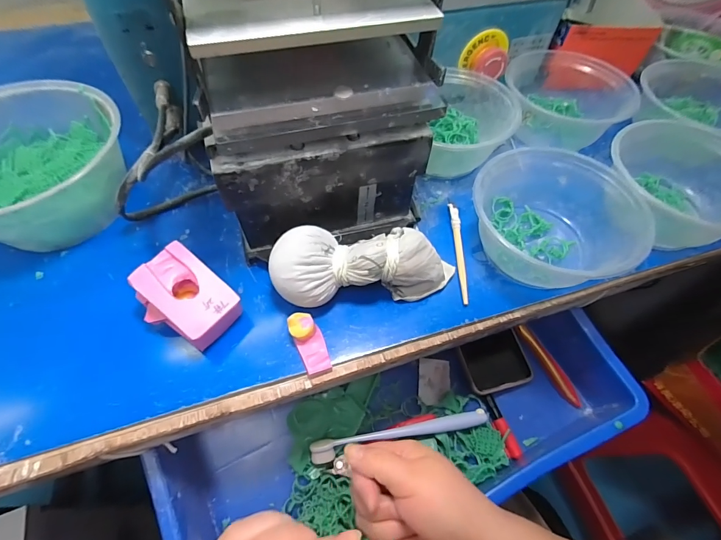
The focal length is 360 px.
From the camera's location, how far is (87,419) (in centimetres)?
25.3

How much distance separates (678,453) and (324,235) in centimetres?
65.1

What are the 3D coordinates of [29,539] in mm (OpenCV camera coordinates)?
(-314, 255, 342)

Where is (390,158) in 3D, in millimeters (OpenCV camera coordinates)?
(23, -84, 269)

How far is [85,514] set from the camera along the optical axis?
1.415ft

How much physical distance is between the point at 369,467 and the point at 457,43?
412 mm

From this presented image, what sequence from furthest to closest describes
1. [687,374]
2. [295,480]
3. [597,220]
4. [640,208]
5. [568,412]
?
[687,374] → [568,412] → [295,480] → [597,220] → [640,208]

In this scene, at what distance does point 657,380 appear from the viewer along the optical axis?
0.533 m

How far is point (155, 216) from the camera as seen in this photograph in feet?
1.147

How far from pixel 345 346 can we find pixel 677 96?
1.619 feet

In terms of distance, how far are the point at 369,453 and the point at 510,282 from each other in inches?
7.35

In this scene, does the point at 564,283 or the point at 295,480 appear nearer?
the point at 564,283

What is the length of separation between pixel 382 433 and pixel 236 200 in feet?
0.878

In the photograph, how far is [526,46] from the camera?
410mm

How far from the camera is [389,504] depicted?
24.5cm

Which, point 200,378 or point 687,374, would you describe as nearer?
point 200,378

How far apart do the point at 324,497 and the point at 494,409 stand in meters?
0.200

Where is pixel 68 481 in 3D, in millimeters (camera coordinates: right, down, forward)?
(-645, 467, 794)

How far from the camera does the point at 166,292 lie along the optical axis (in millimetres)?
267

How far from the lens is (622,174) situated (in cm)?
30.6

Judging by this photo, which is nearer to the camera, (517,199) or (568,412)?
(517,199)

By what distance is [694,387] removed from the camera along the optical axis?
18.98 inches

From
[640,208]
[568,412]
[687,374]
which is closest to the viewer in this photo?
[640,208]
